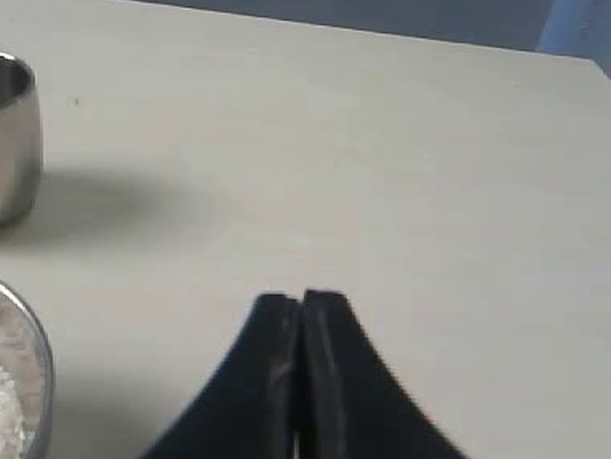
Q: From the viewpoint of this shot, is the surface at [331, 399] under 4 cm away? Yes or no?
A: no
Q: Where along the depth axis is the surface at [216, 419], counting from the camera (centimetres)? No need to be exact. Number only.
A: 8
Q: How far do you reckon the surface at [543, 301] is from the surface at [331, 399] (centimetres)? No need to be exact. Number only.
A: 36
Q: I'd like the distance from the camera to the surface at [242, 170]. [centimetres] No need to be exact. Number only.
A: 48
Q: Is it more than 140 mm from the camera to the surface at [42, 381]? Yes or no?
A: yes
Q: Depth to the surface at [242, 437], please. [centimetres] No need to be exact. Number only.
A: 8
